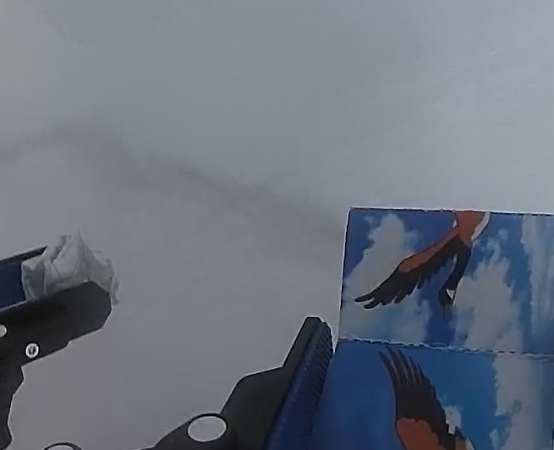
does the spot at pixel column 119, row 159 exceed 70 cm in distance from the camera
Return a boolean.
false
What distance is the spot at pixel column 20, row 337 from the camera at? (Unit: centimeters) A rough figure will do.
It's 15 cm away.
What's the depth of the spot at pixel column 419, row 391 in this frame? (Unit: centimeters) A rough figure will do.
Its depth is about 10 cm.
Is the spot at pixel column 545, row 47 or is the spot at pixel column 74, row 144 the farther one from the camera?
The spot at pixel column 74, row 144 is the farther one.
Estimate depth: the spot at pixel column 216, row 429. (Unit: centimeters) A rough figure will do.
The spot at pixel column 216, row 429 sits about 8 cm away.
